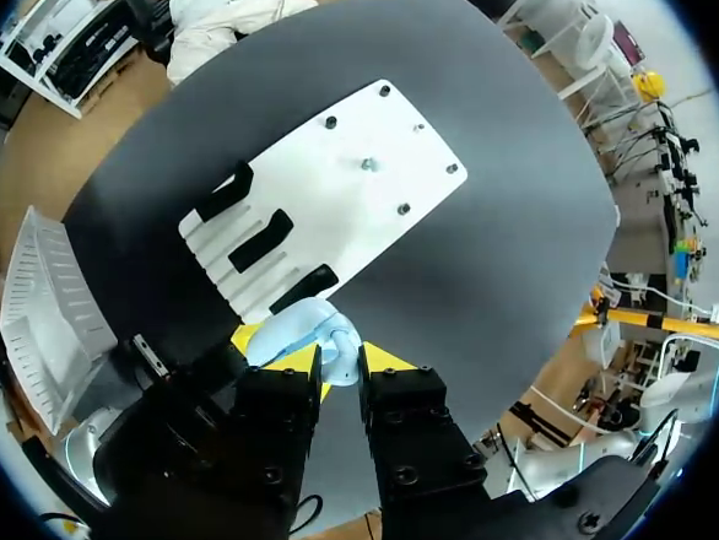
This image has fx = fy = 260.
Input: Range to the point at column 196, row 150? No need to be exact.
Output: around 230 millimetres
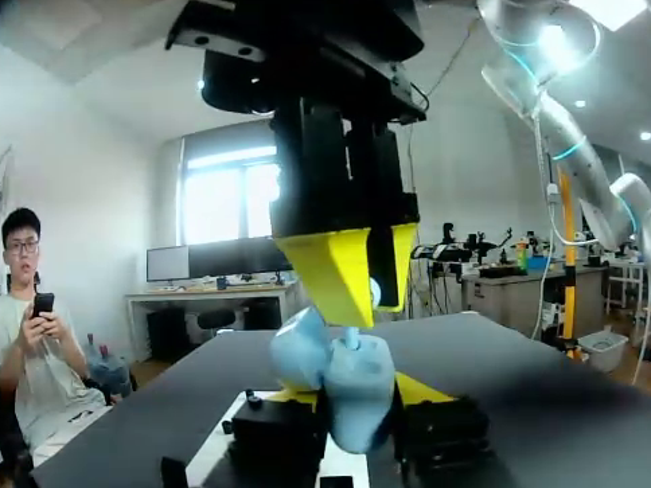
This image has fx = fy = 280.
Input: Range to the point at column 210, row 125? No need to be exact.
Output: around 2815 millimetres
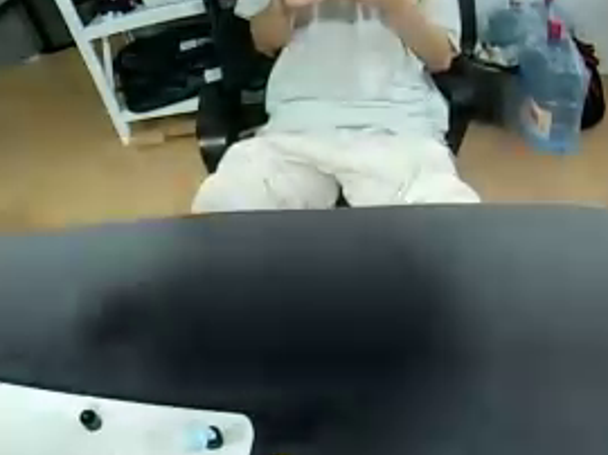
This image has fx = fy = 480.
Input: Range to the point at column 84, row 206? No need to be exact.
Output: around 1707 millimetres
